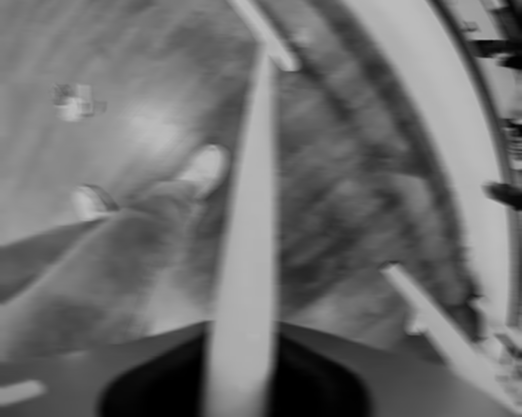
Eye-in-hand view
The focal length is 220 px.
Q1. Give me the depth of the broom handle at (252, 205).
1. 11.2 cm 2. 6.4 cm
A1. 1

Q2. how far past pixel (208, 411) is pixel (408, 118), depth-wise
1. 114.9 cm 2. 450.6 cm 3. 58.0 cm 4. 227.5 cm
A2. 3

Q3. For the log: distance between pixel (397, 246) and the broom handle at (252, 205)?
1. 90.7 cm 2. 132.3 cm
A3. 1

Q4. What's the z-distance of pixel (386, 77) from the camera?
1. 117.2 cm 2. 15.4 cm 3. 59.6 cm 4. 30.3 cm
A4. 3

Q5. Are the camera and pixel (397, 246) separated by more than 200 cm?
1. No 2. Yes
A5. 1

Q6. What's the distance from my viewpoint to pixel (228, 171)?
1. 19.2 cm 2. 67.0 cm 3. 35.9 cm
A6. 2

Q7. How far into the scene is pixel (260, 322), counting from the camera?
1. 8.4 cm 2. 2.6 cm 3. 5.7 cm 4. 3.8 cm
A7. 1

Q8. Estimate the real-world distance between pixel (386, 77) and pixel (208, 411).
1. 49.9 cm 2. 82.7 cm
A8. 2

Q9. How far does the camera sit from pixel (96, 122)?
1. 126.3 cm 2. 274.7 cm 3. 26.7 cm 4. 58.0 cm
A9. 4

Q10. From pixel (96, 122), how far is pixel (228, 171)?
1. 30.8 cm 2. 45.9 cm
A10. 2

